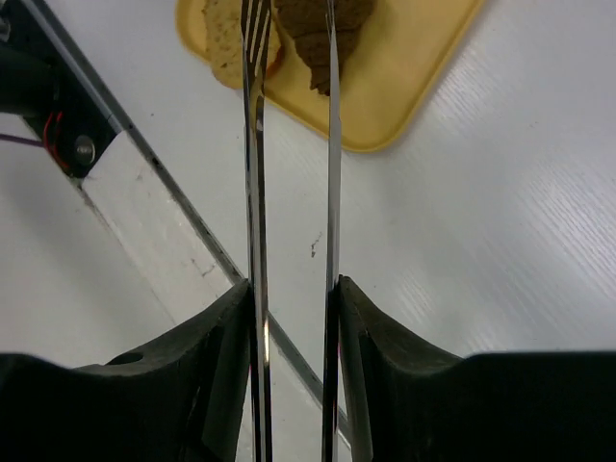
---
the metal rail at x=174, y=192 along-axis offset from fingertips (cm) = 18.3
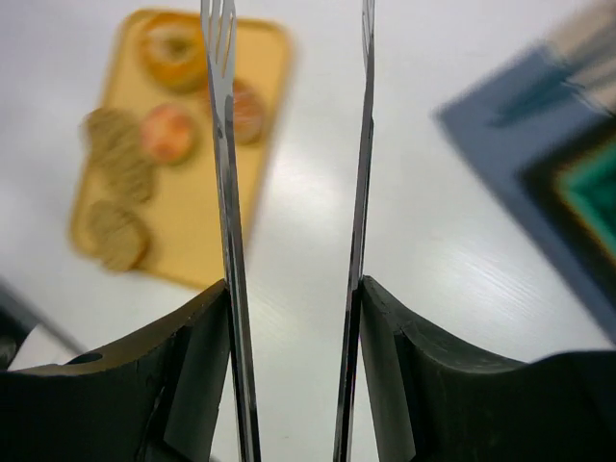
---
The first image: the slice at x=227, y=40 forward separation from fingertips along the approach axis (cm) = 21.9
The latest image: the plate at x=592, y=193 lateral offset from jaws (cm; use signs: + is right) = +25.4
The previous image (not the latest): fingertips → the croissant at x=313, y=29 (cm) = 19.4
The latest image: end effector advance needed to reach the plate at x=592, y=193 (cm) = 15.7
